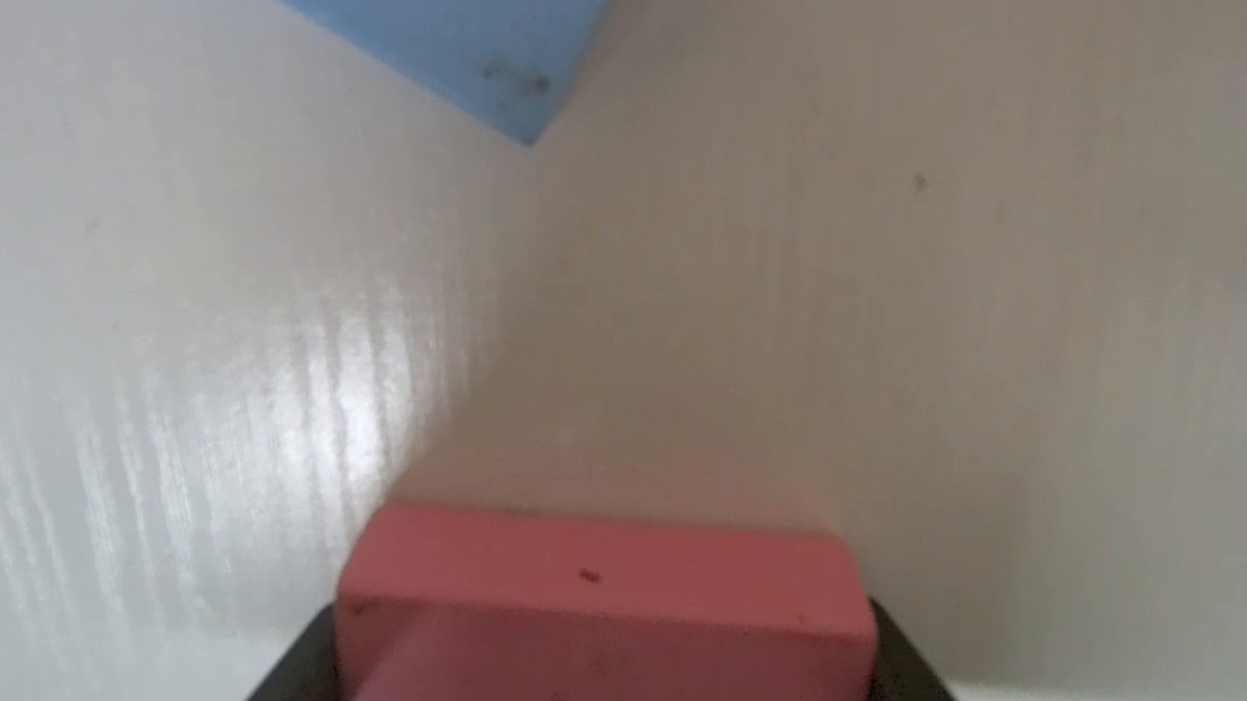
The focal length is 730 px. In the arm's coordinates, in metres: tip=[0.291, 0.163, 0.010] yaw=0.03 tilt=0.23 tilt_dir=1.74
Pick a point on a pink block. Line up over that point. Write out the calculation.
Pink block: at (599, 565)
Where the gripper would land: (590, 658)
Offset right in the image ≈ 0.002 m
Offset up in the image ≈ 0.019 m
Image right, in the arm's axes = (cos(yaw), sin(yaw)) = (cos(0.03), sin(0.03)) = (1.000, 0.030)
Image up, in the arm's axes = (-sin(yaw), cos(yaw)) = (-0.030, 1.000)
Move = offset right * image right + offset up * image up = 0.002 * (1.000, 0.030) + 0.019 * (-0.030, 1.000) = (0.001, 0.019) m
Goal = tip + move = (0.291, 0.163) + (0.001, 0.019) = (0.292, 0.182) m
Length of the move = sqrt(0.001^2 + 0.019^2) = 0.019 m
Lined up to begin with (within 0.02 m)? 0.019 < 0.02, so yes
